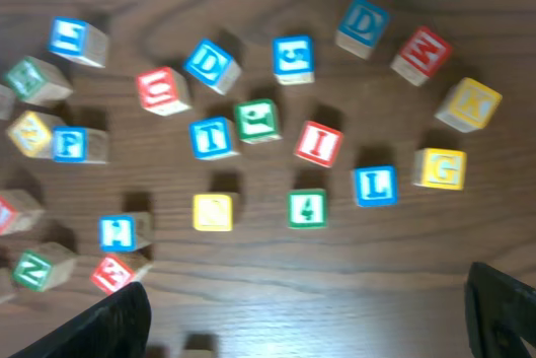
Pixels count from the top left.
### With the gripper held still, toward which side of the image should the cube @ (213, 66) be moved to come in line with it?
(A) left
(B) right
(B)

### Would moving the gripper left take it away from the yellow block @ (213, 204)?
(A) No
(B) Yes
(A)

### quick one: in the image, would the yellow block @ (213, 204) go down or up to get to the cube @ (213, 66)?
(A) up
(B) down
(A)

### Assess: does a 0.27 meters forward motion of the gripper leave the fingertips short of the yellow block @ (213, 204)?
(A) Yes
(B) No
(B)

